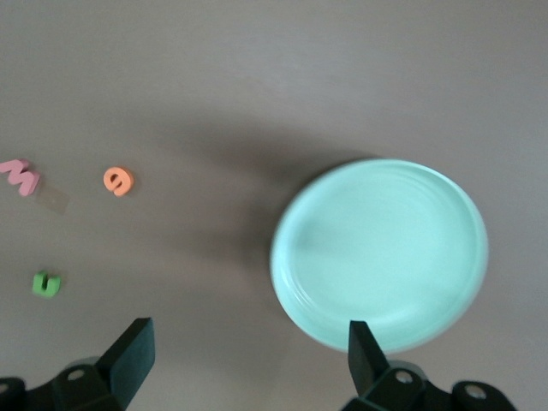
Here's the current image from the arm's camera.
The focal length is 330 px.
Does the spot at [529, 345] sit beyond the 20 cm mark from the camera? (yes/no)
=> yes
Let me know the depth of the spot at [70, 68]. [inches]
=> approximately 11.5 in
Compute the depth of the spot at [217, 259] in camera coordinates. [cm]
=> approximately 34.2 cm
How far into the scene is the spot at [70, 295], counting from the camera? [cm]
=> approximately 35.8 cm
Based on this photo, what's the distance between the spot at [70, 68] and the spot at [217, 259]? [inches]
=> approximately 8.7 in
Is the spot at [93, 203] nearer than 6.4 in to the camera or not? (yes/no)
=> no
